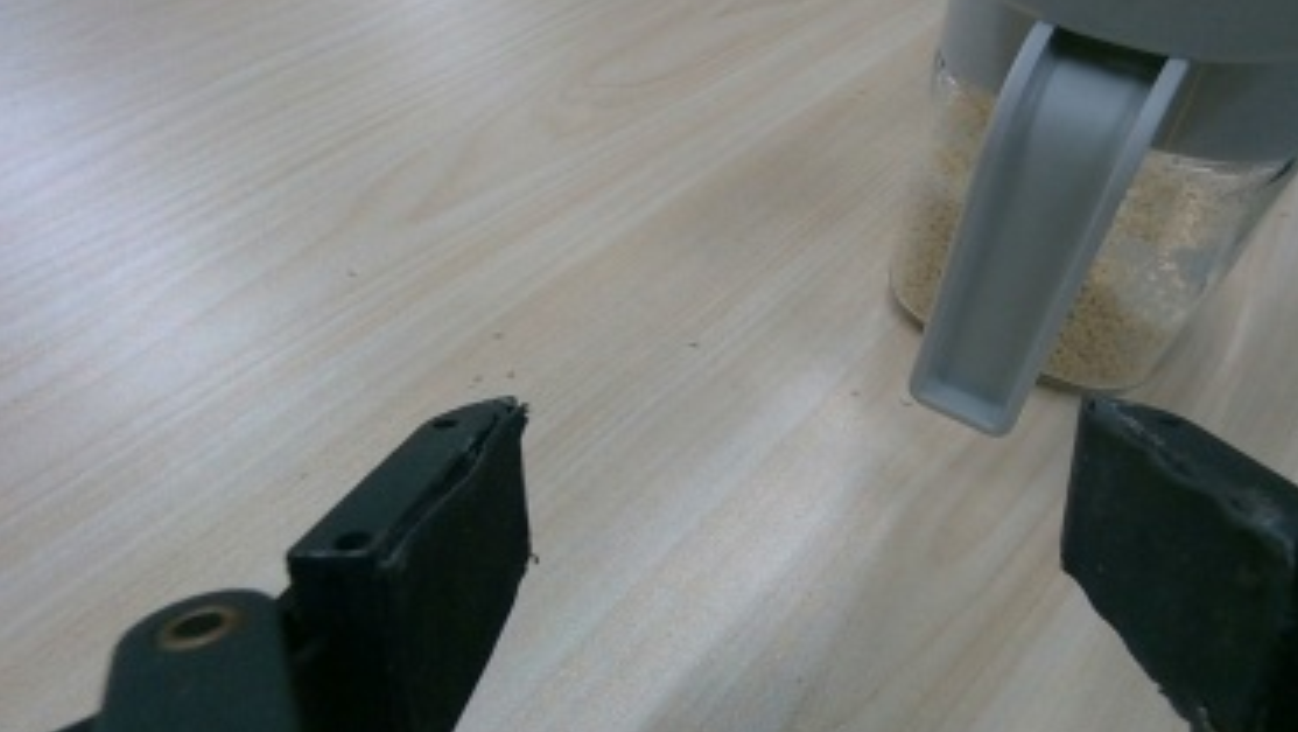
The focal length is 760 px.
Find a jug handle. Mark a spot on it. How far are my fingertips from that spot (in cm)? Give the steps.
Where the fingertips would meet: at (803, 436), depth ≈ 11.4 cm
Jug handle: at (1086, 92), depth ≈ 11.4 cm
Ahead = object depth − fingertip depth = 11.4 − 11.4 = 0.0 cm
Right of the fingertips ≈ 4.3 cm
Down from the fingertips ≈ -5.2 cm
Straight-line distance = √(ahead² + right² + down²) = √(0.0² + 4.3² + (-5.2)²) = 6.7 cm
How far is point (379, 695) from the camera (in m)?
0.07
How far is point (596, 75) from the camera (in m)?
0.28
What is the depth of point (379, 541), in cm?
6.5
